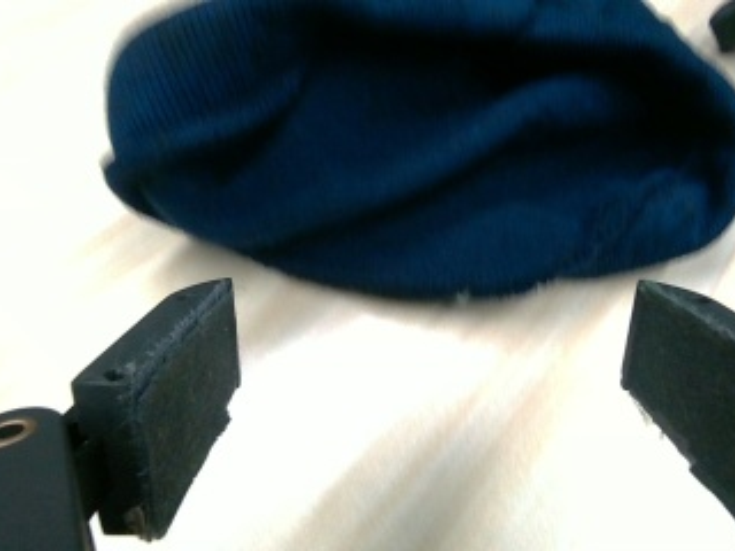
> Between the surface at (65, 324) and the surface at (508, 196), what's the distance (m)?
0.159 meters
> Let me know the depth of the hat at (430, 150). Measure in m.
0.170 meters
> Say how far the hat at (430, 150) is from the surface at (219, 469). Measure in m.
0.120 meters
